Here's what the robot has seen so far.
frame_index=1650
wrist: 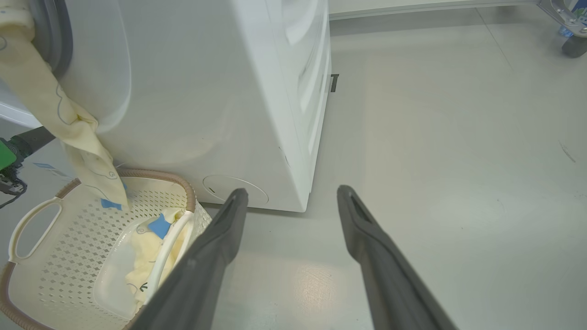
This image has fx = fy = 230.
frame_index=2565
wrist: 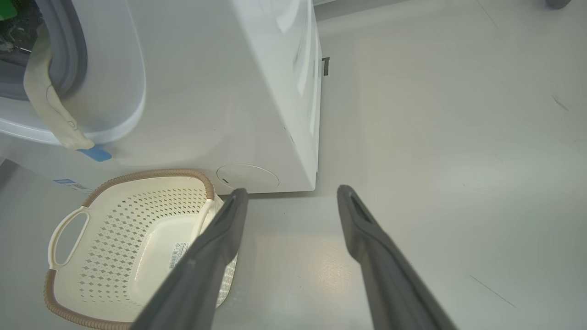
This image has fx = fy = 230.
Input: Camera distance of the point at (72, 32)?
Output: 202 mm
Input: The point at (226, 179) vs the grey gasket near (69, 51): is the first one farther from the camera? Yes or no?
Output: yes
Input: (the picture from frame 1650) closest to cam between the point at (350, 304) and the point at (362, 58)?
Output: the point at (350, 304)
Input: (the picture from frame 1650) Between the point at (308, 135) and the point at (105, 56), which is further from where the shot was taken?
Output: the point at (308, 135)
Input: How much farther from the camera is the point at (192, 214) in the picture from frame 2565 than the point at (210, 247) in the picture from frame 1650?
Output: 407 mm
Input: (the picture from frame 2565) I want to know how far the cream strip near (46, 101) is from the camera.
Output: 242 mm
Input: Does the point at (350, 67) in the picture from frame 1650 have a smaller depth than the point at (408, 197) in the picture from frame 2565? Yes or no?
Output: no
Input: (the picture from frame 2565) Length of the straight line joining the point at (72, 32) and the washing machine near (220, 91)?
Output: 149 mm
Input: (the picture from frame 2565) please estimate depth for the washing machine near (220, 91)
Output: 222 mm
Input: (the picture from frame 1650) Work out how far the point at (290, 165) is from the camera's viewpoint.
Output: 266 mm
